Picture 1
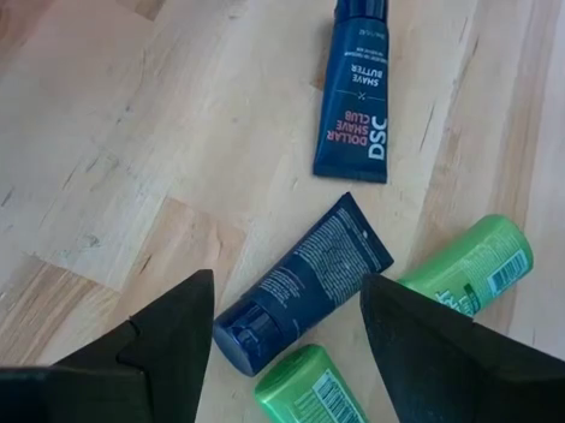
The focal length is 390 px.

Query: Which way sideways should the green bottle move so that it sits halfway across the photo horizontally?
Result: Left
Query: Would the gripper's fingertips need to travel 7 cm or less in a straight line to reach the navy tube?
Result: No
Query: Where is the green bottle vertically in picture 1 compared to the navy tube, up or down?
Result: Down
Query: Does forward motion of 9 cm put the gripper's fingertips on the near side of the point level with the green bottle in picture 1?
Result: No
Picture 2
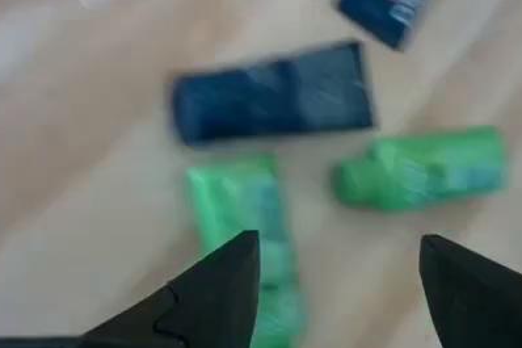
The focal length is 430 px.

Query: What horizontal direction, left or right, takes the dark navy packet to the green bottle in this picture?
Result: Right
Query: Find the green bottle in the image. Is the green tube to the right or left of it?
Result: Left
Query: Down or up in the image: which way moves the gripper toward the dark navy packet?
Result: Up
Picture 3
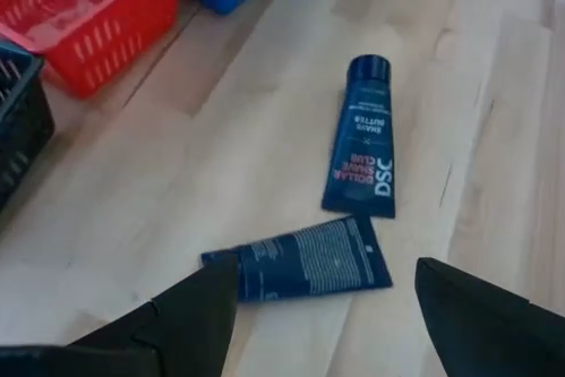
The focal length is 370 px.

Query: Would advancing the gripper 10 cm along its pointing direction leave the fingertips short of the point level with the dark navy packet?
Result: No
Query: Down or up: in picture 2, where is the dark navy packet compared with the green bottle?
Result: Up
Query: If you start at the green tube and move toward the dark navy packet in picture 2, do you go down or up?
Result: Up
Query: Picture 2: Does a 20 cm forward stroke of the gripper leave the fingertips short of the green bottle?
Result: No
